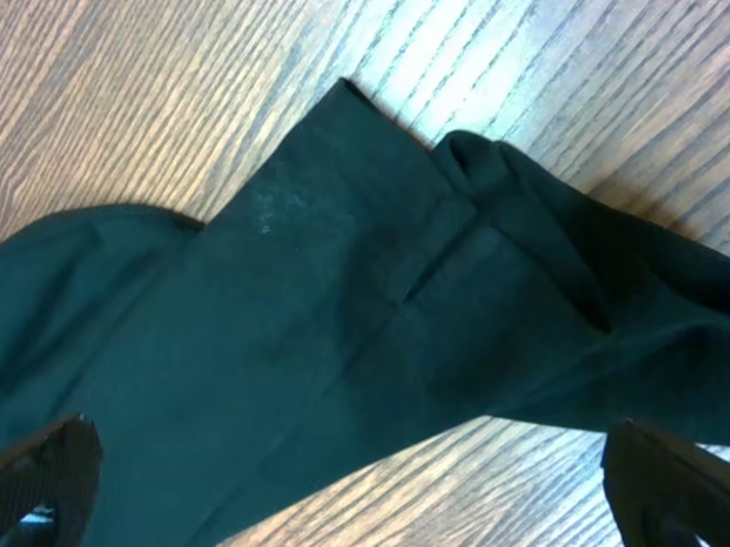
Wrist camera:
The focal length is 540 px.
Forward distance along the tool axis, fingertips to the black garment at <409, 291>? Reply in plain English.
=> It's 0.117 m.
Is the black garment at <409, 291> to your left, gripper-wise? Yes or no?
=> No.
